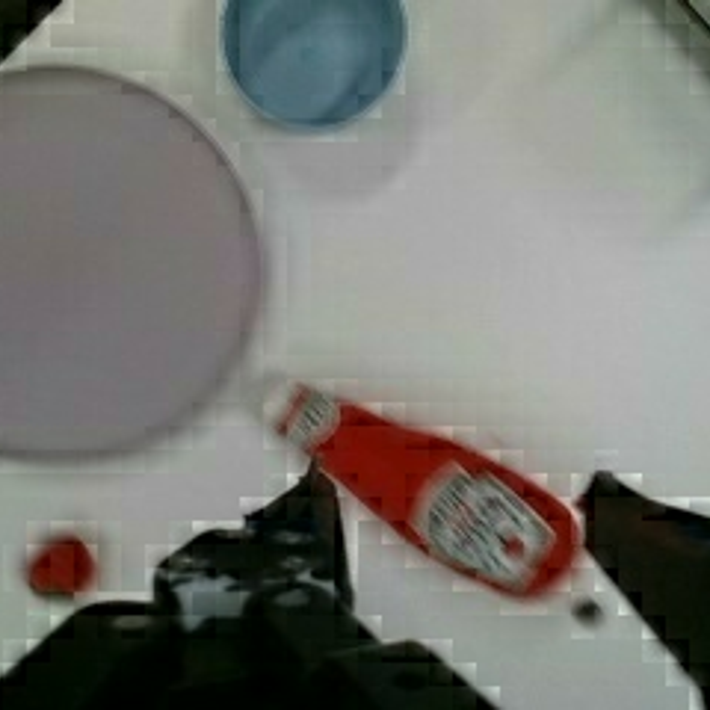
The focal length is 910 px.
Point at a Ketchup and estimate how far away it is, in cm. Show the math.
Location: (389, 468)
Opposite edges: (278, 417), (572, 564)
Size in pixels = √((572 - 278)² + (564 - 417)²) = 329 px
Real size ≈ 19.1 cm
Depth = focal length · real size / size in pixels = 910 · 19.1 / 329 = 52.8 cm
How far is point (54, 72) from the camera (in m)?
0.55
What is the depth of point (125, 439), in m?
0.56
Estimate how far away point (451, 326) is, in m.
0.57
